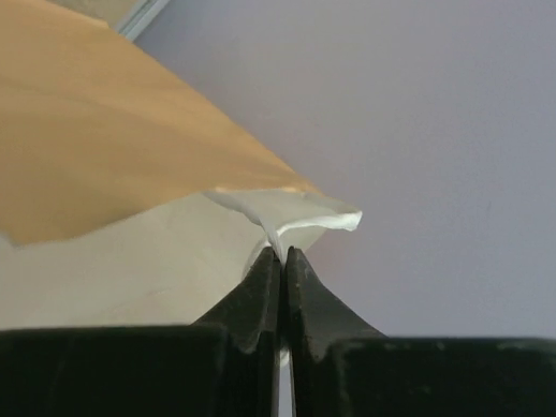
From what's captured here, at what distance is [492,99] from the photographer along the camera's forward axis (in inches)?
12.87

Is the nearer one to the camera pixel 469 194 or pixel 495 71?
pixel 469 194

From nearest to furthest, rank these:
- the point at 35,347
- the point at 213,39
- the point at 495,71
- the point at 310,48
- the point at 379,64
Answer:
1. the point at 35,347
2. the point at 495,71
3. the point at 379,64
4. the point at 310,48
5. the point at 213,39

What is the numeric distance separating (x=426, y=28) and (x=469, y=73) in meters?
0.06

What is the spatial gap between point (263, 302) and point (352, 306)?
0.22 meters

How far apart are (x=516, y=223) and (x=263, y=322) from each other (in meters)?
0.27

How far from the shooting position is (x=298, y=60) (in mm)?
391

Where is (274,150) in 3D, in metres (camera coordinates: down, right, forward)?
(-0.050, -0.003, 0.366)

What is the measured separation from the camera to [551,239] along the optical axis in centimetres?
28.0

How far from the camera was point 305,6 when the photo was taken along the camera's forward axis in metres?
0.41

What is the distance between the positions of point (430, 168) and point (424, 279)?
86 mm

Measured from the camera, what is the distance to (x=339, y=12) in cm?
39.9

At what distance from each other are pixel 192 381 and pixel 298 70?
38.4cm

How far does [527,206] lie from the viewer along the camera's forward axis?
0.958 feet

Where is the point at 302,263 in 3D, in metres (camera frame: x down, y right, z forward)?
(0.016, 0.007, 0.124)

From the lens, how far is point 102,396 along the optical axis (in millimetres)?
31

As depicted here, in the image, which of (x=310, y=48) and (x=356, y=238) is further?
(x=310, y=48)

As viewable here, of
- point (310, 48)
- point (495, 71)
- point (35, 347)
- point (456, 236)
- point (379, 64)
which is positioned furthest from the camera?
point (310, 48)

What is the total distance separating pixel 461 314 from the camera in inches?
11.00

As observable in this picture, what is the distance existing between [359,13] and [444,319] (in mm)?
285

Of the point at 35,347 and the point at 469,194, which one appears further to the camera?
the point at 469,194

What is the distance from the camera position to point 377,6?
0.39 m

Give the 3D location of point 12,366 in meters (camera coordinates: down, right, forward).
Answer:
(0.012, -0.020, 0.033)
